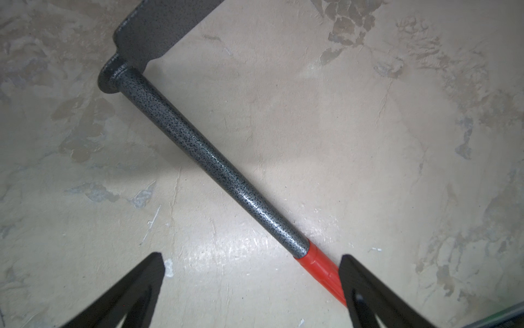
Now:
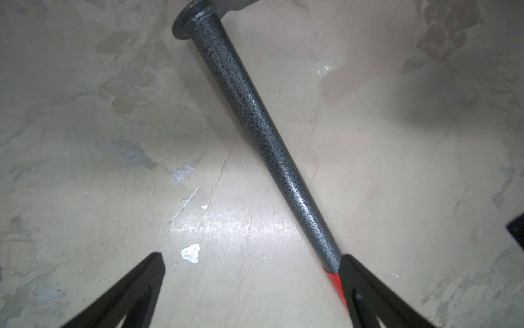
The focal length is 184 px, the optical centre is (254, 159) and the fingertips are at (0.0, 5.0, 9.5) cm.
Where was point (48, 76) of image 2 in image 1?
[18, 148]
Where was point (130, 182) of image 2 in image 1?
[99, 217]
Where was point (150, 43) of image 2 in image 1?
[94, 101]
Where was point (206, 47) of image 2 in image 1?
[129, 94]
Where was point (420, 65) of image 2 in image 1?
[337, 53]
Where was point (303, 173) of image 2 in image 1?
[252, 174]
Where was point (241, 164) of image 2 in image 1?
[193, 179]
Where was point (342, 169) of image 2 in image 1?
[289, 161]
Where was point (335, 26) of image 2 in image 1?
[247, 45]
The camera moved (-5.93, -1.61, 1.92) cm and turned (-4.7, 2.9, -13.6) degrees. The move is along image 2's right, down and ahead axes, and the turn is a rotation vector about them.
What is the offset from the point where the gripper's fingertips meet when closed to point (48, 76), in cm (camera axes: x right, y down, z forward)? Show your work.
Same point in image 1: (18, 148)
Lens distortion: small
With the camera's turn undone = (18, 148) rotated by (4.7, -2.9, 13.6) degrees = (-2, 70)
Parallax in x = -2 − 48 = -50 px
Pixels from centre = -2 − 254 = -256 px
Depth = (focal length × move right − pixels from centre × move ahead) ÷ parallax = (184 × (-5.93) − (-256) × 1.92) ÷ (-50) = (-1091.12 − (-491.52)) ÷ (-50) = -599.6 ÷ (-50) = 12.0 cm
Right of the camera ≈ -13.5 cm
Down from the camera ≈ -5.1 cm
From the fingertips = (right, down, depth) − fingertips = (-13.5, -5.1, 12.0) − (0.0, 5.0, 9.5) = (-13.5, -10.1, 2.5) cm
If I closed now, would that point be between the fingertips? no
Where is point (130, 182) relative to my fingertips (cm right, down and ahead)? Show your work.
Same point in image 1: (99, 217)
Lens distortion: small
With the camera's turn undone = (99, 217) rotated by (4.7, -2.9, 13.6) degrees = (77, 163)
Parallax in x = 77 − 130 = -53 px
Pixels from centre = 77 − 254 = -177 px
Depth = (focal length × move right − pixels from centre × move ahead) ÷ parallax = (184 × (-5.93) − (-177) × 1.92) ÷ (-53) = (-1091.12 − (-339.84)) ÷ (-53) = -751.28 ÷ (-53) = 14.2 cm
Right of the camera = (x − centre x) × depth ÷ focal length = (130 − 254) × 14.2 ÷ 184 = -9.6 cm
Down from the camera = (y − centre y) × depth ÷ focal length = (182 − 159) × 14.2 ÷ 184 = 1.8 cm
From the fingertips = (right, down, depth) − fingertips = (-9.6, 1.8, 14.2) − (0.0, 5.0, 9.5) = (-9.6, -3.2, 4.7) cm
If I closed now, would that point be between the fingertips? no
